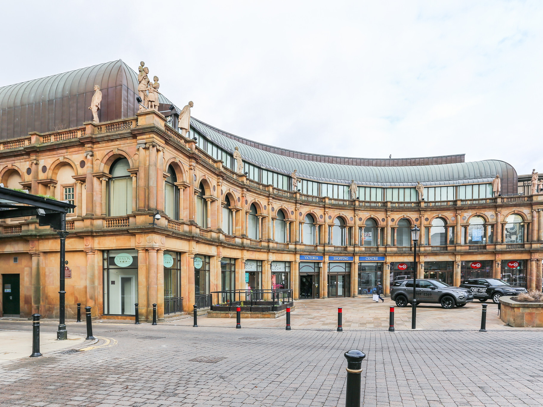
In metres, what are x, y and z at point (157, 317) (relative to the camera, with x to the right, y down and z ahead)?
(-5.68, 5.71, 19.34)

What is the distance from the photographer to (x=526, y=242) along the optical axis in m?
43.1

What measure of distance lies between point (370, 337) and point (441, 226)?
36001 millimetres

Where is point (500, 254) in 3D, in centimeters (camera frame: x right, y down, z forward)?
(2524, 563, 4343)

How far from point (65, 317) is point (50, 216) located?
9.98m

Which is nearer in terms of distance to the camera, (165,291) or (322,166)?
(165,291)

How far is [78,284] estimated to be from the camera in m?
20.8

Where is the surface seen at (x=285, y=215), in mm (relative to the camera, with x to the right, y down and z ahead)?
(1389, 1258, 40094)

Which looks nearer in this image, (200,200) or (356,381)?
(356,381)

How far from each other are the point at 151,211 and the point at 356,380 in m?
16.5

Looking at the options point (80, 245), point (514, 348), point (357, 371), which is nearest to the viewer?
point (357, 371)

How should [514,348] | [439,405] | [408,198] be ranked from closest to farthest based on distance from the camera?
[439,405], [514,348], [408,198]

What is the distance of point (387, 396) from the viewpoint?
6893 millimetres

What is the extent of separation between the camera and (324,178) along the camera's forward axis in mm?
46965

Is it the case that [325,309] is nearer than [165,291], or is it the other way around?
[165,291]

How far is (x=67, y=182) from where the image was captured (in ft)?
73.3

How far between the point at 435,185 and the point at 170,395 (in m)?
46.6

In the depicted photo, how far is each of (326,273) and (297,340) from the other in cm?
3024

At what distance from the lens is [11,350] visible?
10.8 metres

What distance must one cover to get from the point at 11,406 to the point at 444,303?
23259 mm

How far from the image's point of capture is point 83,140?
2115 cm

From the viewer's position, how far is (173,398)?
6678 millimetres

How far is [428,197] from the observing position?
1880 inches
